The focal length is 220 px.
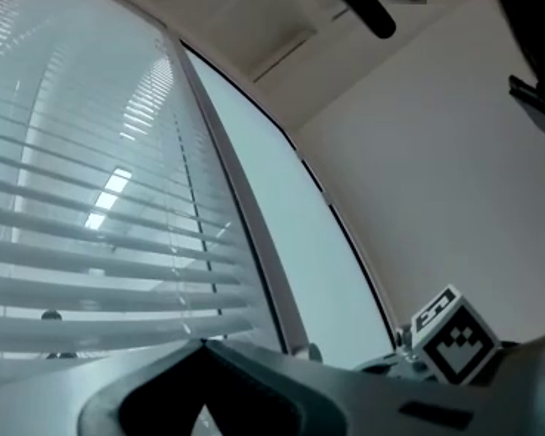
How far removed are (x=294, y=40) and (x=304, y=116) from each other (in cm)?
109.3

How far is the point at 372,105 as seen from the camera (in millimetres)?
1488

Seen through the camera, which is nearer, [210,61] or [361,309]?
[361,309]

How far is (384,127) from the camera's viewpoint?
142.3cm

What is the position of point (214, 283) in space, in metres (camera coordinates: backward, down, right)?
(-0.181, 0.056, -0.048)

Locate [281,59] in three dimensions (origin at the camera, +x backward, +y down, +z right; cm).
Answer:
(-231.5, -178.8, 18.6)

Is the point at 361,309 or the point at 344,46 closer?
the point at 361,309

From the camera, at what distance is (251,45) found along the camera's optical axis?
7.038 ft

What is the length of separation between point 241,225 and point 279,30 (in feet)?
9.132

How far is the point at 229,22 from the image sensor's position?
6.013ft

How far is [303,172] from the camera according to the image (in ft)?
4.094

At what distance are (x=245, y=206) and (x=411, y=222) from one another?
4.168 ft

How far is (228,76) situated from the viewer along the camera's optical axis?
1054 millimetres

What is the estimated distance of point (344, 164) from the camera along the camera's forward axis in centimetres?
151.3

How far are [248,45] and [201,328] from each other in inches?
110.63

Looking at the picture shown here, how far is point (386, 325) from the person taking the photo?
927mm

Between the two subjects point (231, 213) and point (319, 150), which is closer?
point (231, 213)
